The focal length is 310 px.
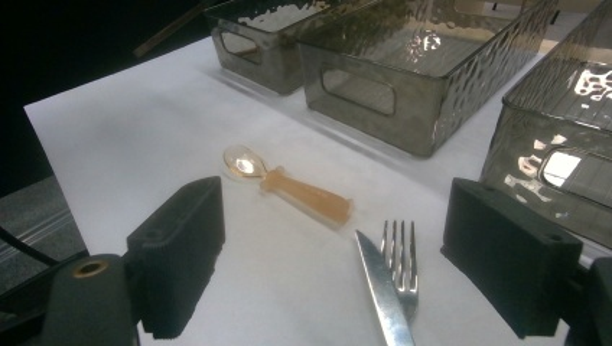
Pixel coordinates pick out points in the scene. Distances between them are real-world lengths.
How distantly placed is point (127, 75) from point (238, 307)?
44.0cm

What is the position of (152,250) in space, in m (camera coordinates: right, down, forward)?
(-0.029, 0.015, 0.060)

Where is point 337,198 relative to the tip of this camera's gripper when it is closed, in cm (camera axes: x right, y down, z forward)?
(1.5, 1.0, 12.6)

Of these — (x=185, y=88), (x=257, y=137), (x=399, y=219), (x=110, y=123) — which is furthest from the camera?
(x=185, y=88)

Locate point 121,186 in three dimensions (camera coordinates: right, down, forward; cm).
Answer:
(-17.3, 1.2, 29.5)

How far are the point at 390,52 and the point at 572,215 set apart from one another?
299mm

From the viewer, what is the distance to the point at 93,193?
0.293m

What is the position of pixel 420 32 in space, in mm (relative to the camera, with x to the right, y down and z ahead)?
(167, -205, 449)

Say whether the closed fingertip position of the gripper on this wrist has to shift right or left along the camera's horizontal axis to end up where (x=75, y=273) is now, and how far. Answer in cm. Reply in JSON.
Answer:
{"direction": "left", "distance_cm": 5.1}

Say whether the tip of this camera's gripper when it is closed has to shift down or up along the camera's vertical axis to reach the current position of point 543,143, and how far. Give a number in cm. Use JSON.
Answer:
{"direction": "up", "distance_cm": 2.6}

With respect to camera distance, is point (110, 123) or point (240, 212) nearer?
point (240, 212)

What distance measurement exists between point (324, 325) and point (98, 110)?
0.405 meters

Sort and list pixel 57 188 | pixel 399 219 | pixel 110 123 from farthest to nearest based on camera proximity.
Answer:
pixel 57 188
pixel 110 123
pixel 399 219

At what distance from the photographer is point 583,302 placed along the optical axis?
0.196 feet

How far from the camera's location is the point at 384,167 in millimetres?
269

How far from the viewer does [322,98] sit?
0.320 meters

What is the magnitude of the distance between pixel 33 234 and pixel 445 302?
1.462 m

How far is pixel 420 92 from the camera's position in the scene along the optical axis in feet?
0.753

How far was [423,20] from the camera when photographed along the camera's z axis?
0.443 metres

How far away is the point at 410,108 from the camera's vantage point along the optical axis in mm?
245

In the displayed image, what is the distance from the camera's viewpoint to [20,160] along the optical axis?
3.892 feet

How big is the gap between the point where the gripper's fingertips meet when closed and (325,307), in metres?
0.107

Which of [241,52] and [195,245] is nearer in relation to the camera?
[195,245]

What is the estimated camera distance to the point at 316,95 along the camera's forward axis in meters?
0.326

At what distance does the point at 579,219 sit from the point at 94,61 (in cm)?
130.6

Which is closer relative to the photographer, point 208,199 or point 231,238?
point 208,199

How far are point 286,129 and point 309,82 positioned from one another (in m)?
0.053
